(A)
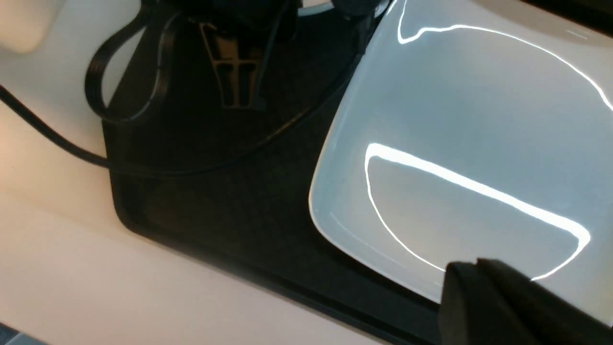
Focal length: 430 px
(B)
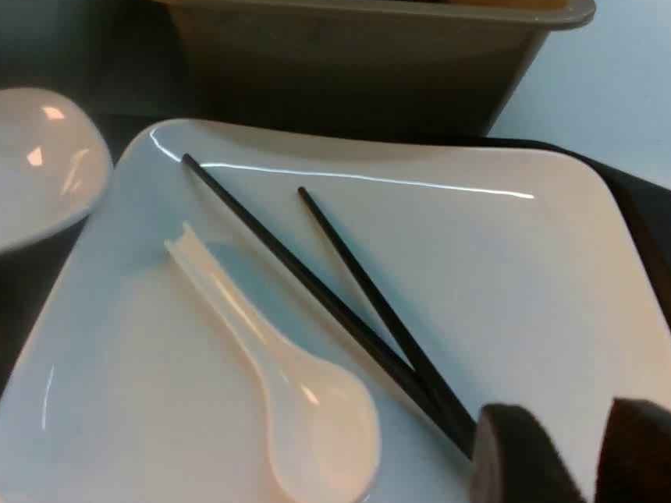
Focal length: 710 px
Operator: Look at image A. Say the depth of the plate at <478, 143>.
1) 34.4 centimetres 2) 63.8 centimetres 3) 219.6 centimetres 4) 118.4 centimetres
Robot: 1
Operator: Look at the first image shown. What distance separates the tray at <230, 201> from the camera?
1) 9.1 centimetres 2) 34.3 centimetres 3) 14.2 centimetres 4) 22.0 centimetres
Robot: 2
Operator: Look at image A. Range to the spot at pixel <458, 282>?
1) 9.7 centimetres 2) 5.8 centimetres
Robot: 1
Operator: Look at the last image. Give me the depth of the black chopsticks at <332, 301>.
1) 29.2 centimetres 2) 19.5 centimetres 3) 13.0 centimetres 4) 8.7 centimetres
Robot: 1
